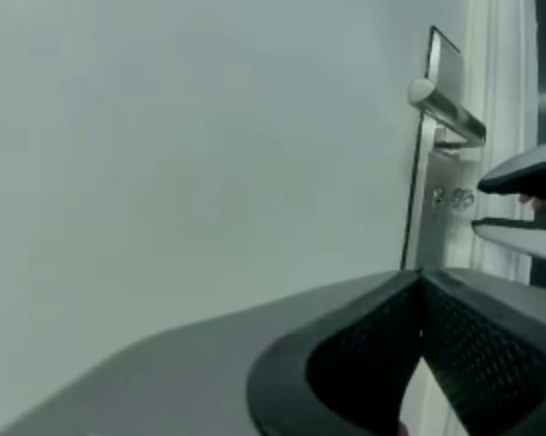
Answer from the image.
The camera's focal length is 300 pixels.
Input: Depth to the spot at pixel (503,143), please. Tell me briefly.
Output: It's about 0.307 m away.
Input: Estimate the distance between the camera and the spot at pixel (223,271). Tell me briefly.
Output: Roughly 0.207 m.
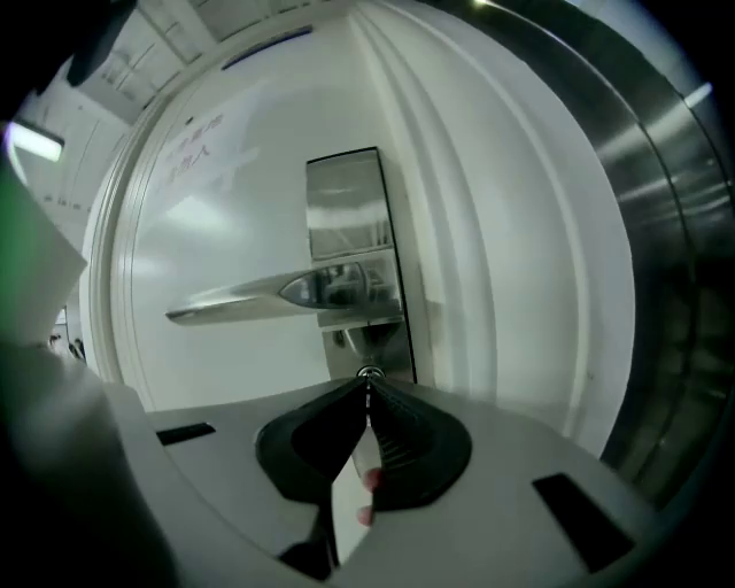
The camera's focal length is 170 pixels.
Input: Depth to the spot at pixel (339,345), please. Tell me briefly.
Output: It's about 0.128 m away.
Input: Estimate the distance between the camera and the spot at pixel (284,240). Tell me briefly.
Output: Roughly 0.143 m.
